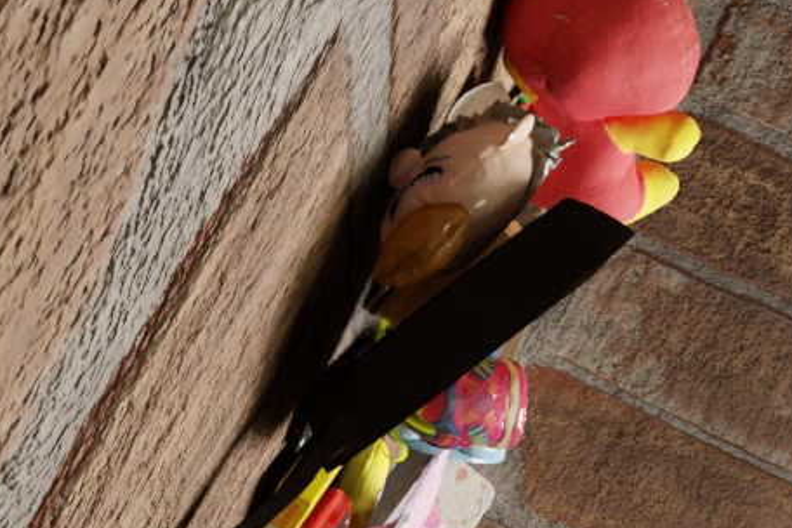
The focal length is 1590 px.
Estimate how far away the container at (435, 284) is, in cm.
106.5
